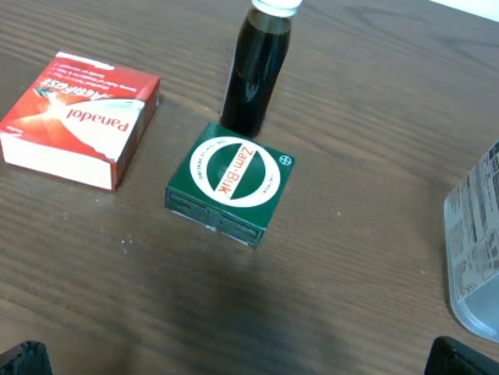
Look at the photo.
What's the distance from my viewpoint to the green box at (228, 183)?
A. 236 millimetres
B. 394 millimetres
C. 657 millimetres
A
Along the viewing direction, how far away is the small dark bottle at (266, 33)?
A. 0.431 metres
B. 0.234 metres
B
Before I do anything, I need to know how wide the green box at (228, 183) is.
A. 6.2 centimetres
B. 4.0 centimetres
A
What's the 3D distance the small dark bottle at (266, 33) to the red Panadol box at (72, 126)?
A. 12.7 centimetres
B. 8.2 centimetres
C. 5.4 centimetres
A
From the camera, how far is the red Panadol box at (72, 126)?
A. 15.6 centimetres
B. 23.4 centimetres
B
